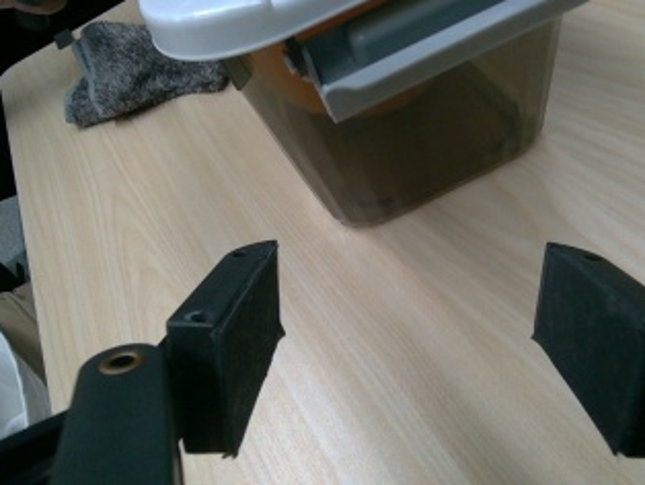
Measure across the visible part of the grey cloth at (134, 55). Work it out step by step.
Actual size ≈ 6.3 cm
Edge pixels: (127, 26), (148, 105)
Size in pixels = sqrt((148 - 127)^2 + (105 - 26)^2) = 82 px
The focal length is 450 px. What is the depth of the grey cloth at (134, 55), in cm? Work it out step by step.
Distance from the camera = focal length * actual size / size in pixels = 450 * 6.3 / 82 = 34.6 cm
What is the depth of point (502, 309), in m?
0.191
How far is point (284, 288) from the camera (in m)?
0.229
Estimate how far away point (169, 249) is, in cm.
27.0
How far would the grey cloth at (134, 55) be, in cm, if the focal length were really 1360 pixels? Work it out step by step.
Distance from the camera = focal length * actual size / size in pixels = 1360 * 6.3 / 82 = 104.5 cm
